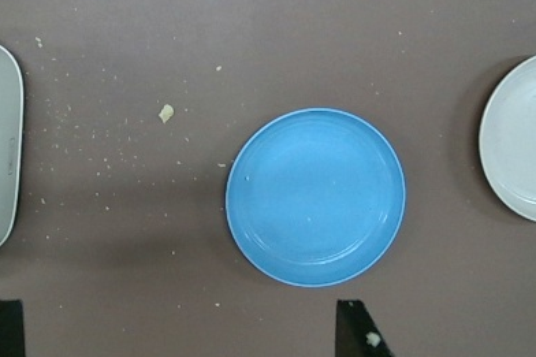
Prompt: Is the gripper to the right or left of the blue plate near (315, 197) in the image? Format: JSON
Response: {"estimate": "left"}

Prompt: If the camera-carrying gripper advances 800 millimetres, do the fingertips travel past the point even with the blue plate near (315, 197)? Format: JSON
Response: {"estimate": true}

